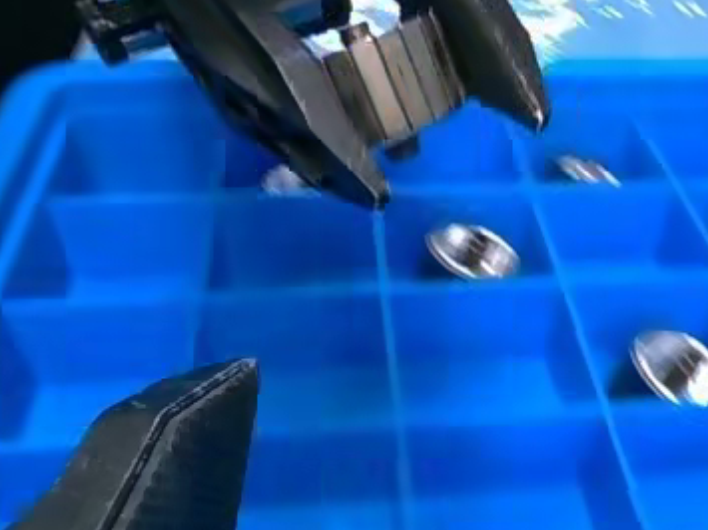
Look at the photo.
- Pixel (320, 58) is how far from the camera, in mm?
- 157 millimeters
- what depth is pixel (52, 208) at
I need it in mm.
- 268 millimeters
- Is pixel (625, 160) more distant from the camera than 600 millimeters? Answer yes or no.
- No
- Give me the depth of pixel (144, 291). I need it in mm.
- 281 millimeters
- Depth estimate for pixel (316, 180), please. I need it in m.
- 0.161 meters
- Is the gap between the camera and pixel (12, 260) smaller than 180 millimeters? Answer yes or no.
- No
